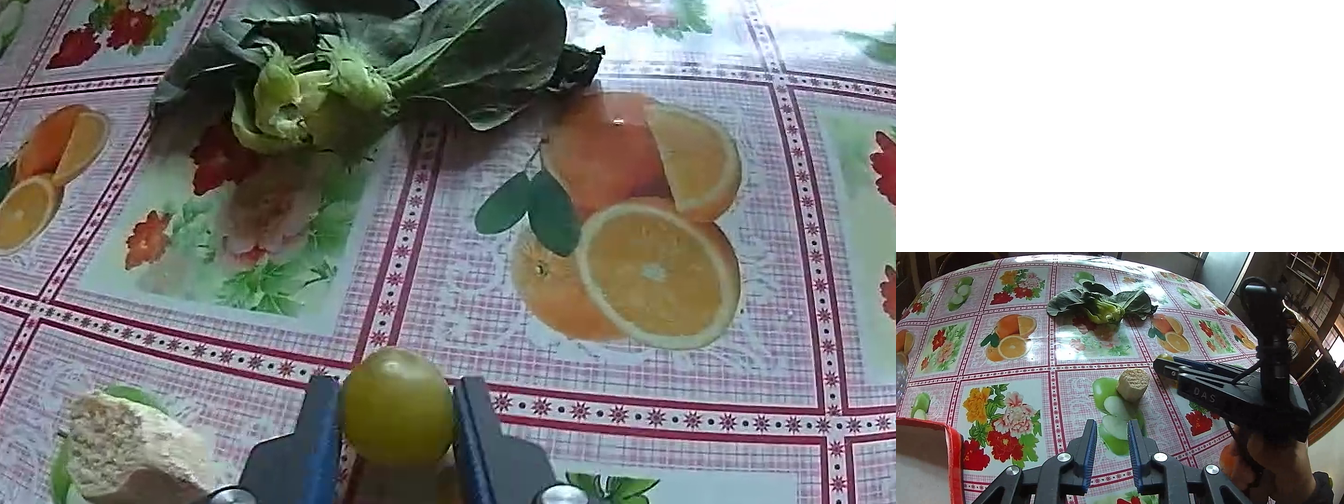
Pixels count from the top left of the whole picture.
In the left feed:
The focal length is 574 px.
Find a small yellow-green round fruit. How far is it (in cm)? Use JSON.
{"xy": [399, 417], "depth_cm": 11.2}
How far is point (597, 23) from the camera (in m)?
0.202
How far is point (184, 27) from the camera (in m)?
0.260
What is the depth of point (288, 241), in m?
0.177
